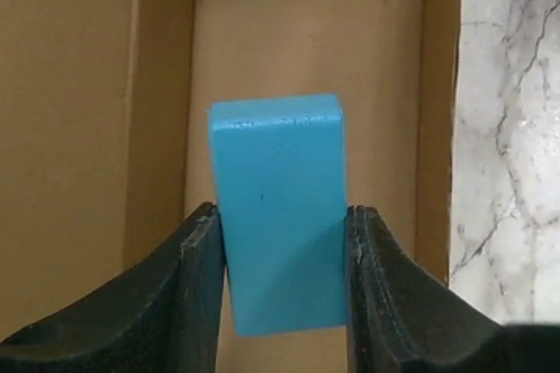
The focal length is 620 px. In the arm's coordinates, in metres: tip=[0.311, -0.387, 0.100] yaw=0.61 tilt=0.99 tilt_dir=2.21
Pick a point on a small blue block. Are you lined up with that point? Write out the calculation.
Small blue block: pixel (277, 151)
Going straight down, the gripper lands at: (287, 220)
Error right in the image ≈ 0.000 m
Error up in the image ≈ 0.014 m
Image right, in the arm's axes = (cos(yaw), sin(yaw)) = (cos(0.61), sin(0.61)) = (0.820, 0.573)
Image up, in the arm's axes = (-sin(yaw), cos(yaw)) = (-0.573, 0.820)
Move = error right × image right + error up × image up = 0.000 × (0.820, 0.573) + 0.014 × (-0.573, 0.820) = (-0.008, 0.011) m
Target = tip + move = (0.311, -0.387) + (-0.008, 0.011) = (0.303, -0.376) m
Length of the move = √((-0.008)² + 0.011²) = 0.014 m
Lined up (within 0.02 m)? 0.014 < 0.02, so yes
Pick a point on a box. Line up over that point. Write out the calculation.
Box: pixel (27, 33)
Going straight down, the gripper lands at: (287, 220)
Error right in the image ≈ -0.065 m
Error up in the image ≈ 0.047 m
Image right, in the arm's axes = (cos(yaw), sin(yaw)) = (cos(0.61), sin(0.61)) = (0.820, 0.573)
Image up, in the arm's axes = (-sin(yaw), cos(yaw)) = (-0.573, 0.820)
Move = error right × image right + error up × image up = -0.065 × (0.820, 0.573) + 0.047 × (-0.573, 0.820) = (-0.080, 0.001) m
Target = tip + move = (0.311, -0.387) + (-0.080, 0.001) = (0.231, -0.386) m
Length of the move = √((-0.080)² + 0.001²) = 0.080 m
Lined up already (within 0.02 m)? 0.080 ≥ 0.02, so no
